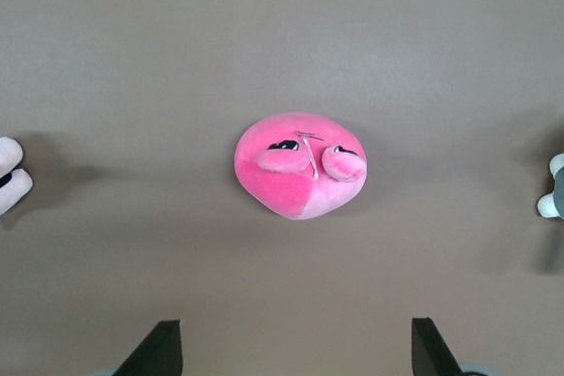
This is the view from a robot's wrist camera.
In the wrist view, the vertical jog that puts the tool tip in line with the pink toy near [303, 166] is 2 inches up.
The gripper's remaining advance to be level with the pink toy near [303, 166] is 11 inches.
